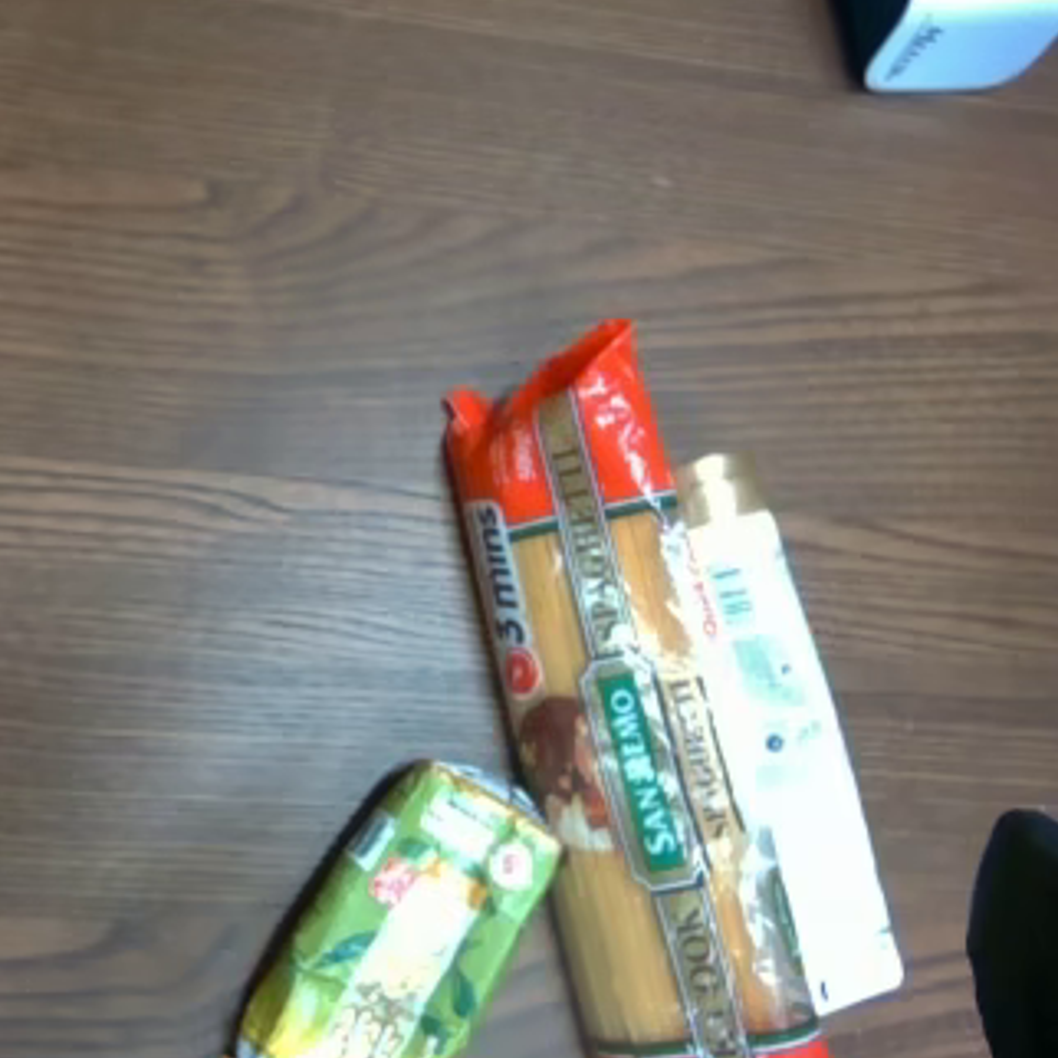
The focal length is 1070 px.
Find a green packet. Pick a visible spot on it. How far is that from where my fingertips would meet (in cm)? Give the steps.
Where the fingertips would meet: at (379, 869), depth: about 9.5 cm
Green packet: at (369, 1000), depth: about 34.9 cm
Ahead = object depth - fingertip depth = 34.9 - 9.5 = 25.4 cm
Right of the fingertips: about -0.6 cm
Down from the fingertips: about 13.3 cm
Distance = sqrt(ahead^2 + right^2 + down^2) = sqrt(25.4^2 + (-0.6)^2 + 13.3^2) = 28.7 cm
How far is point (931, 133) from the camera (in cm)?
51.0
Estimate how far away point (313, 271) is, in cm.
43.9
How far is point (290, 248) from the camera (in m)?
0.439
